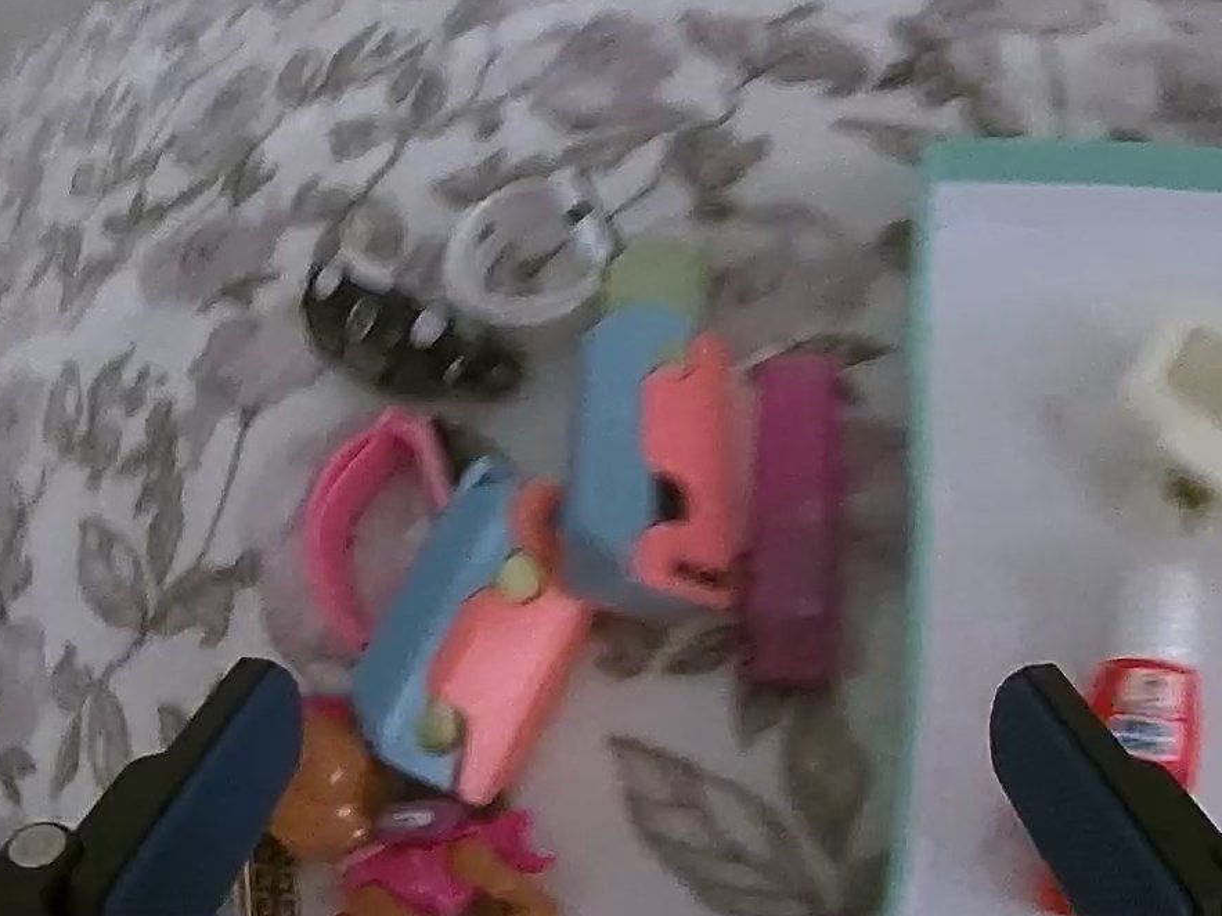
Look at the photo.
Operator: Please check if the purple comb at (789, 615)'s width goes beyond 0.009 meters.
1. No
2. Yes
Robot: 2
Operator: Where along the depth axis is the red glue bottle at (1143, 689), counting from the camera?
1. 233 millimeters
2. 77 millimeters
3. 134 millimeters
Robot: 3
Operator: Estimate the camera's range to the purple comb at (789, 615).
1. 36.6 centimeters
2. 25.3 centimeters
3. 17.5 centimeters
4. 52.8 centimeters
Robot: 3
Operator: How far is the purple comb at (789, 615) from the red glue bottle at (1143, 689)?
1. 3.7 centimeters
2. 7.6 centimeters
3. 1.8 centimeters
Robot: 2
